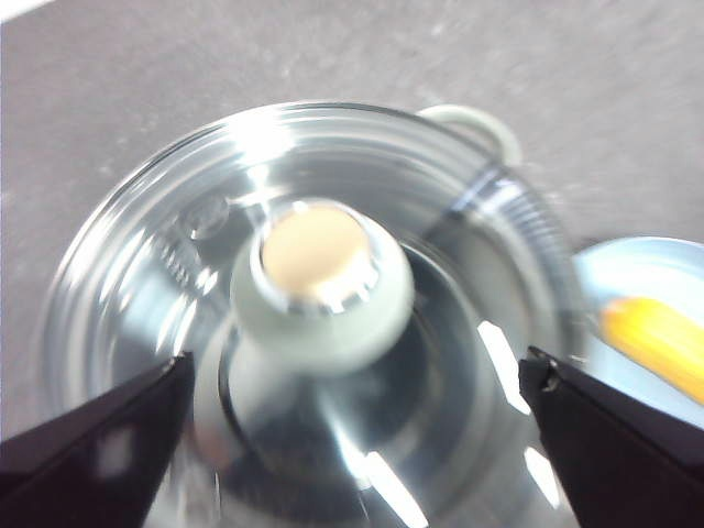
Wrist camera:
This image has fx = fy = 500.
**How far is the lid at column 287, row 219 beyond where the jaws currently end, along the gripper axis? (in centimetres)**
Around 6.4 cm forward.

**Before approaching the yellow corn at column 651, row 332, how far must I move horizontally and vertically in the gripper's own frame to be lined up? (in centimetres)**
The gripper should go 19.3 cm right and 8.7 cm down.

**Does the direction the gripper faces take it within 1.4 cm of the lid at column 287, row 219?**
no

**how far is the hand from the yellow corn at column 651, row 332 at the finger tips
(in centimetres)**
27.9 cm from the fingertips.

